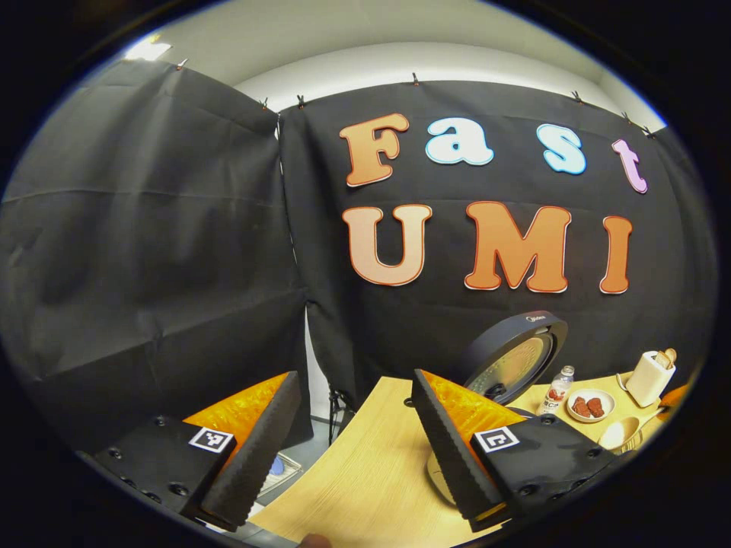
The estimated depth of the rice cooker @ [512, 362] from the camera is twenty-nine centimetres.
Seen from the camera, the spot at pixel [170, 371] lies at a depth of thirty-nine centimetres.
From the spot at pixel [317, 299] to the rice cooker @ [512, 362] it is eighty-three centimetres.
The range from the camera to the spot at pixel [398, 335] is ninety centimetres.
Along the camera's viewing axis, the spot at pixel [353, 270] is ninety-five centimetres out.
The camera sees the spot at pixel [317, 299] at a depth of one hundred one centimetres.
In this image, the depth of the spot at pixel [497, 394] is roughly thirty-one centimetres.
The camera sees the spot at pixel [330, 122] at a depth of eighty-four centimetres.
